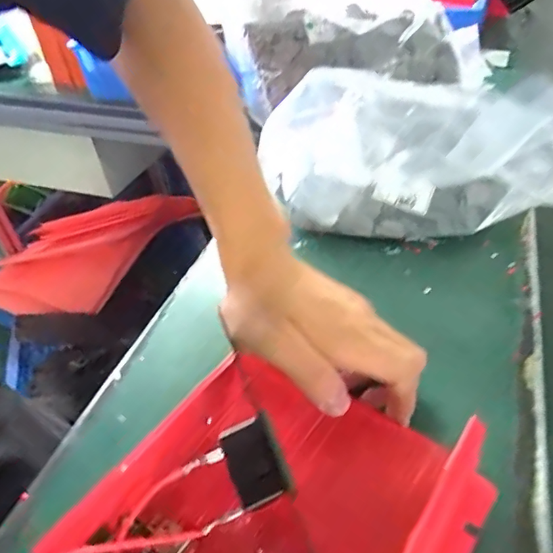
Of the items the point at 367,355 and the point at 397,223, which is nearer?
the point at 367,355

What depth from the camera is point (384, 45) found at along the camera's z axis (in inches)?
18.30

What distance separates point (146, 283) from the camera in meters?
1.092

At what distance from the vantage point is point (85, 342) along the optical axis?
40.77 inches

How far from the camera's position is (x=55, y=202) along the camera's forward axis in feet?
4.287

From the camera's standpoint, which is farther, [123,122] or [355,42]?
[123,122]

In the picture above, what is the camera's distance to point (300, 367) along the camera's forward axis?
275 millimetres

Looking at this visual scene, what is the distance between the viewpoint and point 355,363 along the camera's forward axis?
0.912ft

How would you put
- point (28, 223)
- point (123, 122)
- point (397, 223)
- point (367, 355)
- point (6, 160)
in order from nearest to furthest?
point (367, 355), point (397, 223), point (123, 122), point (6, 160), point (28, 223)

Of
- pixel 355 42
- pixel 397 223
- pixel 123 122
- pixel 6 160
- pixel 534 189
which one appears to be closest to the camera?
pixel 534 189

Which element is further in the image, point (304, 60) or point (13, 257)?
point (13, 257)

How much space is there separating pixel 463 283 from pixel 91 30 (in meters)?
0.314

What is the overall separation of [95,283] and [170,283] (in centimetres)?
15.2

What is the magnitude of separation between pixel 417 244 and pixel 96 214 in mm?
874

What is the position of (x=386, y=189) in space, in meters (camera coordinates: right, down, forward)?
(0.088, -0.070, 0.381)

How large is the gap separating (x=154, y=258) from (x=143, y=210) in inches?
4.36

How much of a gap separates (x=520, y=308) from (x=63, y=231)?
99.8 centimetres

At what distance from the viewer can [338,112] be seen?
0.357 metres

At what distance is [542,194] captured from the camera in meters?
0.321

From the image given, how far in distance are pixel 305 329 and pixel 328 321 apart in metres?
0.014

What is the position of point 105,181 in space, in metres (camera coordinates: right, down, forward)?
(-0.311, -0.175, 0.910)

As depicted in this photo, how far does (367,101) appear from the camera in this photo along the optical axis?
0.328m

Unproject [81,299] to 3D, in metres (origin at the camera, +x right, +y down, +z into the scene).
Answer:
(-0.403, 0.045, 1.060)
